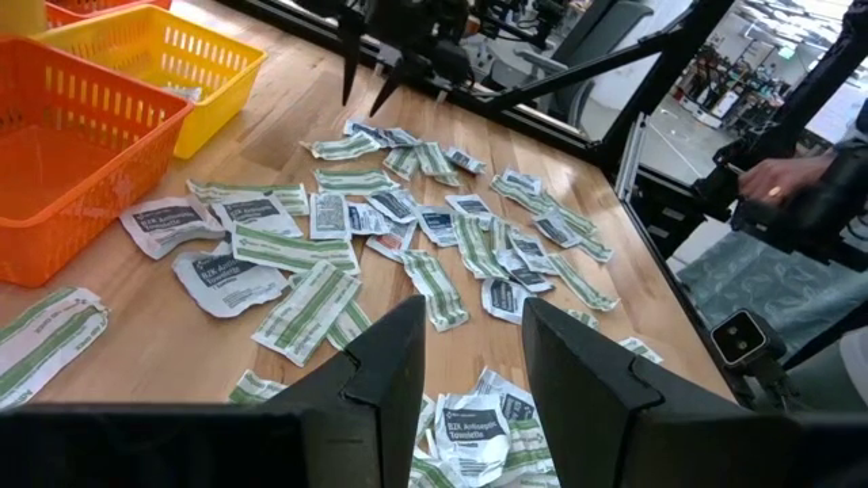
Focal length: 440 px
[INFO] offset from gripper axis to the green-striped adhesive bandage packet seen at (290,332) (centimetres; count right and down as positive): [-10.0, 8.5]
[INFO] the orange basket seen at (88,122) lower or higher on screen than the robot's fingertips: higher
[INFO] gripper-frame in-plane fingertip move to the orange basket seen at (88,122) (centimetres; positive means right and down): [-25.9, -3.4]
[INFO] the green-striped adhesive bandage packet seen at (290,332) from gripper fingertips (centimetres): 18.9
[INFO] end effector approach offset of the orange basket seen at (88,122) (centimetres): 22.3
